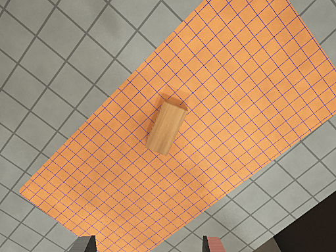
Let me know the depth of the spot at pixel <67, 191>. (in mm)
359 millimetres
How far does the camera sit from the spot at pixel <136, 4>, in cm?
27.1 centimetres
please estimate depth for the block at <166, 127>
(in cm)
30.2 centimetres
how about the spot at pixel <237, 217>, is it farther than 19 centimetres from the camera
yes
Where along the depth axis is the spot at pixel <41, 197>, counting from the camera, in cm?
36.4 centimetres
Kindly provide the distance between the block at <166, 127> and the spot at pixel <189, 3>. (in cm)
15.7 centimetres
